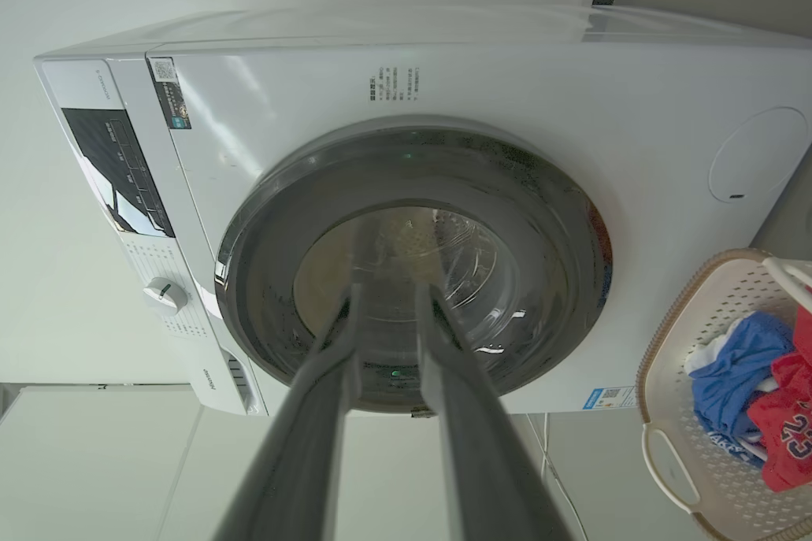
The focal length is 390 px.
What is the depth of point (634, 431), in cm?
80.4
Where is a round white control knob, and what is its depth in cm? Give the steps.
Location: (165, 298)
Edges: (148, 283), (179, 309)
Apparent size = sqrt((179 - 148)^2 + (309 - 283)^2) = 40 px
Actual size ≈ 5.2 cm
Depth = focal length * actual size / apparent size = 390 * 5.2 / 40 = 50.7 cm
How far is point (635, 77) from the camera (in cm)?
36.6
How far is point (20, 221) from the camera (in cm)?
110.4
